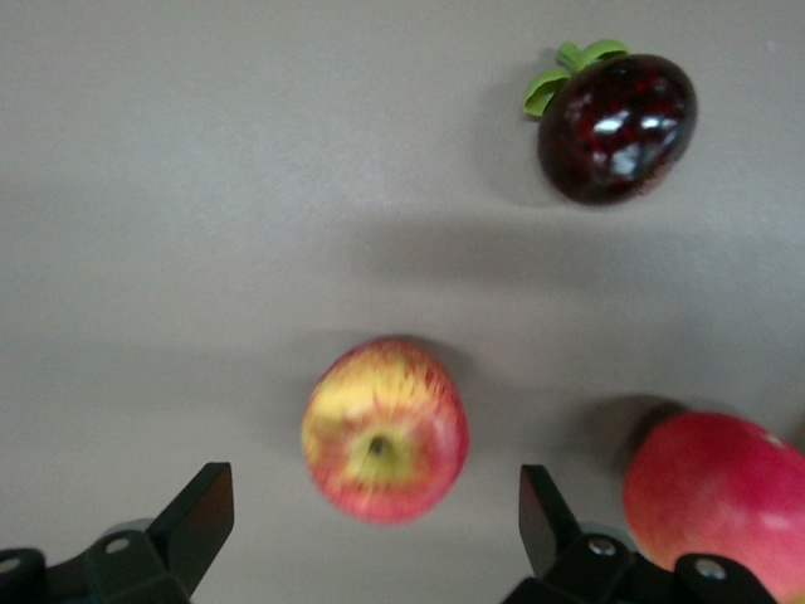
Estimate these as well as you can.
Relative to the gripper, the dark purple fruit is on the right.
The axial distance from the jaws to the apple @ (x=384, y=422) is 1.2 inches.
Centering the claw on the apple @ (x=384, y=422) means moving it 0.1 inches right and 0.5 inches up.
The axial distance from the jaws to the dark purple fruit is 1.2 inches.
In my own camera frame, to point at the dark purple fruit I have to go up.
